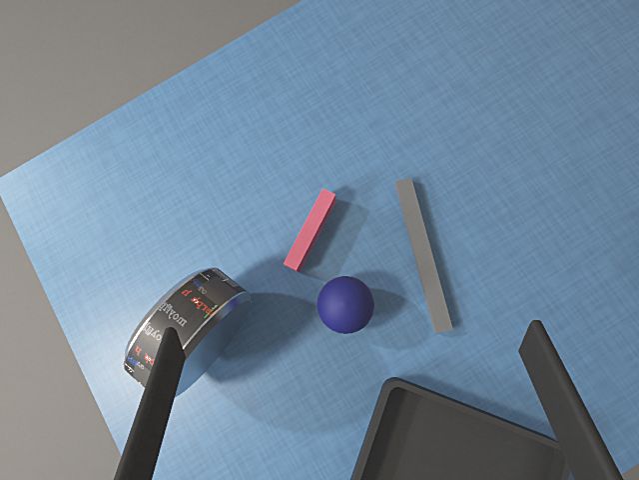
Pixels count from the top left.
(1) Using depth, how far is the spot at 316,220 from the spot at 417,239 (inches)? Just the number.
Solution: 3.0
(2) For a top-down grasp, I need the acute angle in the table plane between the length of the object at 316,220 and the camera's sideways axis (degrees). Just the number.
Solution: 63
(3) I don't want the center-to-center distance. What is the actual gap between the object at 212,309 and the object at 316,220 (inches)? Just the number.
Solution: 1.3
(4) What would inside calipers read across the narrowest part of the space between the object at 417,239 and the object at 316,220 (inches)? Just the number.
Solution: 1.8
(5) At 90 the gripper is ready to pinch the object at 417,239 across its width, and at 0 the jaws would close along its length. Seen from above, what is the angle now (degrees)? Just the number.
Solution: 79
